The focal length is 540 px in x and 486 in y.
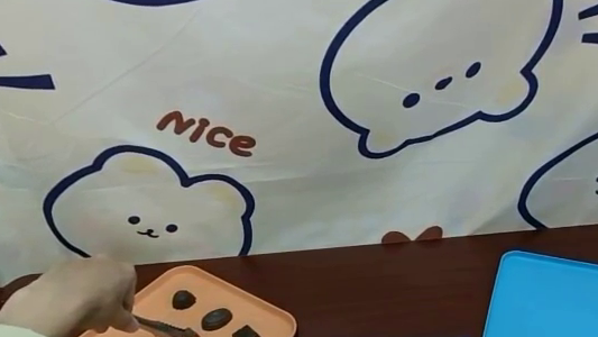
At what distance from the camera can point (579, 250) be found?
0.69 metres

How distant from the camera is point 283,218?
697mm

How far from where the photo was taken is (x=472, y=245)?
746mm

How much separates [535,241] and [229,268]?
43.4cm

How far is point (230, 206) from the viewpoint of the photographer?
2.230 ft

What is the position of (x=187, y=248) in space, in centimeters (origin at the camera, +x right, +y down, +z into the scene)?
(-14.8, 11.9, 72.2)

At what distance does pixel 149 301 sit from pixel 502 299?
431mm

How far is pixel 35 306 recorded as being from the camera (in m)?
0.41

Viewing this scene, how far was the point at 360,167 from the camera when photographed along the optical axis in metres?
0.66

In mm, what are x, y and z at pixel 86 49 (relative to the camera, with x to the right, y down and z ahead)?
(-199, -122, 547)

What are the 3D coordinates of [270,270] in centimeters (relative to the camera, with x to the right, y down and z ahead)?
(-4.0, 15.8, 74.1)

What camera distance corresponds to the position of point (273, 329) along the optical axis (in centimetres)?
61.0

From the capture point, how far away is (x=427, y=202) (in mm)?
705

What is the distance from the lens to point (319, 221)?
0.71 metres
